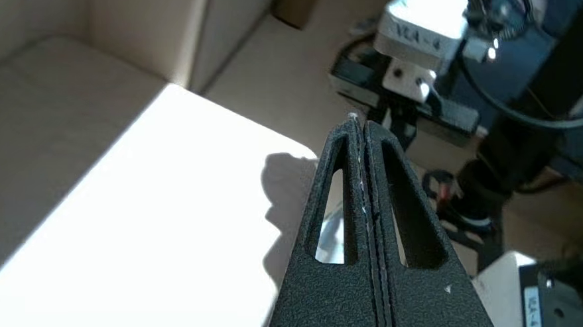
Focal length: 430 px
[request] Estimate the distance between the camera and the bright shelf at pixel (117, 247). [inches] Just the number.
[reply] 15.2
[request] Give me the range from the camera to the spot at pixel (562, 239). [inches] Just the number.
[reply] 71.3
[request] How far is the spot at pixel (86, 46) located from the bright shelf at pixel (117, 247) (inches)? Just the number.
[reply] 10.7
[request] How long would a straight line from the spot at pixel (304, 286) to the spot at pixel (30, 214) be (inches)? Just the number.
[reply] 14.8
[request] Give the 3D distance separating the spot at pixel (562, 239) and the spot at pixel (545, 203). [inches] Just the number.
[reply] 8.8
